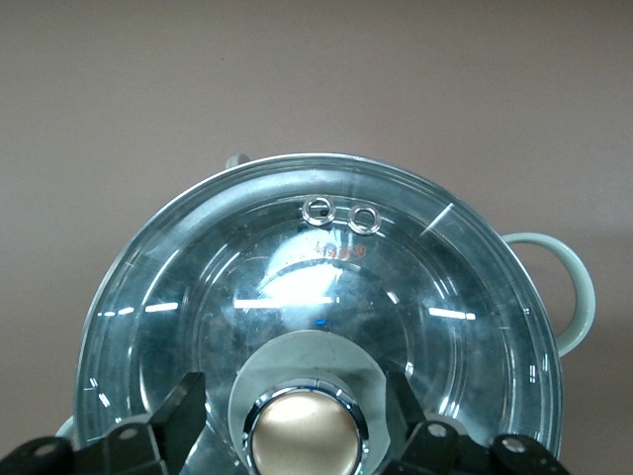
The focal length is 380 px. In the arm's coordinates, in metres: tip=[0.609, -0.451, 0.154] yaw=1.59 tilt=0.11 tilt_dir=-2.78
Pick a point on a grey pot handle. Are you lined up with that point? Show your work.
Grey pot handle: pixel (583, 298)
Spot straight below the gripper: (295, 386)
Offset right in the picture ~ 0.153 m
Offset up in the picture ~ 0.028 m
Picture right, in the arm's axes = (cos(yaw), sin(yaw)) = (cos(1.59), sin(1.59)) = (-0.019, 1.000)
Picture up, in the arm's axes = (-sin(yaw), cos(yaw)) = (-1.000, -0.019)
Move = offset right * picture right + offset up * picture up = 0.153 * (-0.019, 1.000) + 0.028 * (-1.000, -0.019) = (-0.031, 0.152) m
Goal = tip + move = (0.609, -0.451) + (-0.031, 0.152) = (0.578, -0.299) m
Distance to move = sqrt((-0.031)**2 + 0.152**2) = 0.155 m
Lined up (within 0.02 m)? 0.155 >= 0.02, so no
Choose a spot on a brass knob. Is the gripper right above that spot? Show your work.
Brass knob: pixel (304, 432)
Spot straight below the gripper: (295, 386)
Offset right in the picture ~ 0.006 m
Offset up in the picture ~ -0.006 m
Picture right, in the arm's axes = (cos(yaw), sin(yaw)) = (cos(1.59), sin(1.59)) = (-0.019, 1.000)
Picture up, in the arm's axes = (-sin(yaw), cos(yaw)) = (-1.000, -0.019)
Move = offset right * picture right + offset up * picture up = 0.006 * (-0.019, 1.000) + (-0.006) * (-1.000, -0.019) = (0.006, 0.006) m
Goal = tip + move = (0.609, -0.451) + (0.006, 0.006) = (0.615, -0.445) m
Distance to move = sqrt(0.006**2 + 0.006**2) = 0.008 m
Lined up (within 0.02 m)? 0.008 < 0.02, so yes
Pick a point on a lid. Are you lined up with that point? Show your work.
Lid: pixel (326, 287)
Spot straight below the gripper: (295, 386)
Offset right in the picture ~ 0.014 m
Offset up in the picture ~ 0.037 m
Picture right, in the arm's axes = (cos(yaw), sin(yaw)) = (cos(1.59), sin(1.59)) = (-0.019, 1.000)
Picture up, in the arm's axes = (-sin(yaw), cos(yaw)) = (-1.000, -0.019)
Move = offset right * picture right + offset up * picture up = 0.014 * (-0.019, 1.000) + 0.037 * (-1.000, -0.019) = (-0.037, 0.013) m
Goal = tip + move = (0.609, -0.451) + (-0.037, 0.013) = (0.572, -0.438) m
Distance to move = sqrt((-0.037)**2 + 0.013**2) = 0.039 m
Lined up (within 0.02 m)? 0.039 >= 0.02, so no
